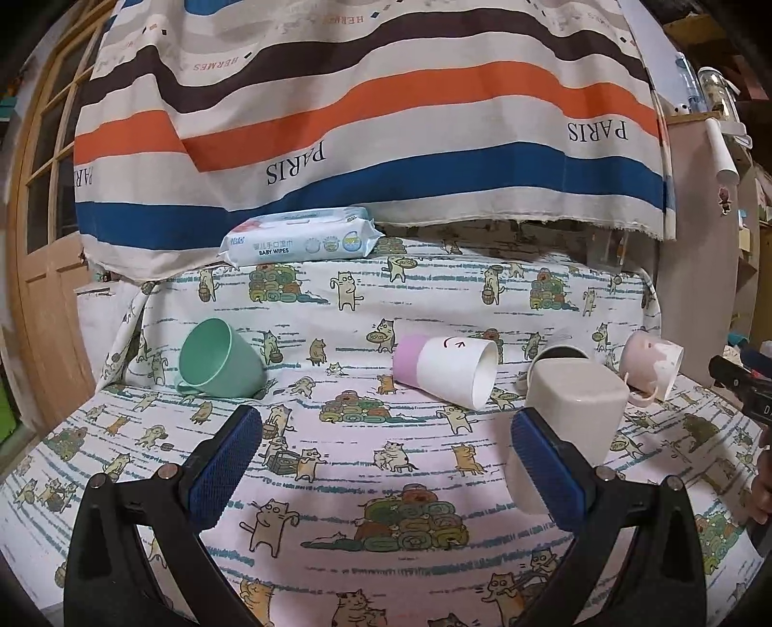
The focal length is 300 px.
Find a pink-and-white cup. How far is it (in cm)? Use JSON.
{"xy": [457, 371], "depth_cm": 28.8}
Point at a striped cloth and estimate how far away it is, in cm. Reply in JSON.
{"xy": [221, 114], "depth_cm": 30.2}
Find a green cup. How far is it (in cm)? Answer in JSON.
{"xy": [234, 375], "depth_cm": 30.8}
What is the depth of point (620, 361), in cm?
32.9
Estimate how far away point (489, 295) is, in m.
0.39
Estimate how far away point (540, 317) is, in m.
0.40
